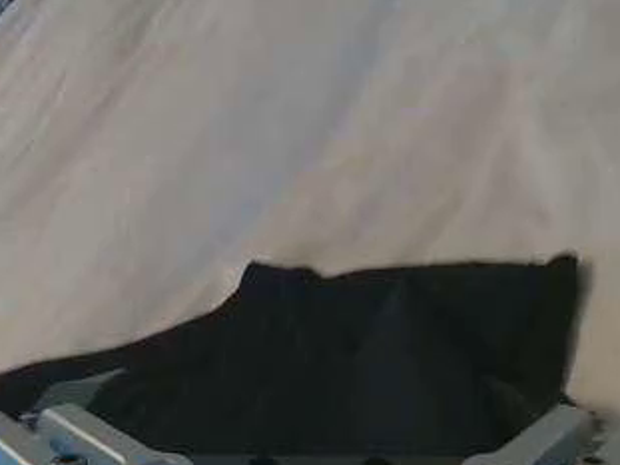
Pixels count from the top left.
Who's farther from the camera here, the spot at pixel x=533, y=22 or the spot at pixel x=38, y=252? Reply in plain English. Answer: It's the spot at pixel x=38, y=252.
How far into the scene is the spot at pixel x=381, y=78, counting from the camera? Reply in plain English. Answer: Somewhere near 370 mm.
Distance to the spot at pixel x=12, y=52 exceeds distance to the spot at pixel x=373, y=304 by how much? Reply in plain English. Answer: Close to 891 mm.
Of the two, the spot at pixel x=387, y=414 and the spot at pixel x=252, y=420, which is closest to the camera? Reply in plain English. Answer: The spot at pixel x=387, y=414 sits closer.
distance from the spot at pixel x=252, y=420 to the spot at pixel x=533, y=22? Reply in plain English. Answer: Somewhere around 195 mm.
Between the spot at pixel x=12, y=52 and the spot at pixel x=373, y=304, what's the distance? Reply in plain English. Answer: I'd say 1049 mm.
